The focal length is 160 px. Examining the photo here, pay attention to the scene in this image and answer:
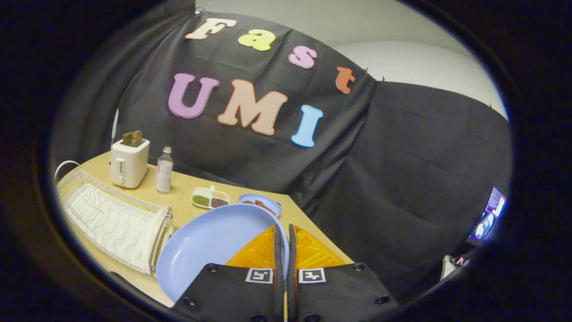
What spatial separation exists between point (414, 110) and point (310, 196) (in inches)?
40.32

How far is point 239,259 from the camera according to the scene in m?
0.08

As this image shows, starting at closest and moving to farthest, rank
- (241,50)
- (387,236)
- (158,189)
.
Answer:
(158,189), (387,236), (241,50)

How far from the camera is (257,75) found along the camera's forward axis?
0.81 meters

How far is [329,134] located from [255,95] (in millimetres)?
552

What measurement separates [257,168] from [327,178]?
1.576ft

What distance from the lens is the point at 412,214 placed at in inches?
23.91

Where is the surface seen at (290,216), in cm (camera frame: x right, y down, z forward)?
(1.9, 28.5, 66.5)

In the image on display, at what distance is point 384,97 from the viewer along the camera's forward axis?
987 mm

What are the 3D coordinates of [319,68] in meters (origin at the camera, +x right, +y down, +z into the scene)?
(0.239, -0.762, 0.925)

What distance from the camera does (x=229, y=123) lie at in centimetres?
82.2

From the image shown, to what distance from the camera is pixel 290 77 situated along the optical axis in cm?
87.4

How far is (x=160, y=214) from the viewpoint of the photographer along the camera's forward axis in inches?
10.40

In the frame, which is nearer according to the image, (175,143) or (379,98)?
(175,143)

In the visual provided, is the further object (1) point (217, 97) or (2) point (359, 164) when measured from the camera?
(2) point (359, 164)

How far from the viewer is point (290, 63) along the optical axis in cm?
85.0

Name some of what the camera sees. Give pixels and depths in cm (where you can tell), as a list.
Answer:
- small divided tray (210, 197): 56.4 cm
- white wire dish rack (114, 220)
- wooden bench (188, 187): 58.2 cm
- white toaster (129, 162)
- small clear bottle (164, 170)
- small blue dish (260, 203)

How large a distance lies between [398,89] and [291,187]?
1.22 m
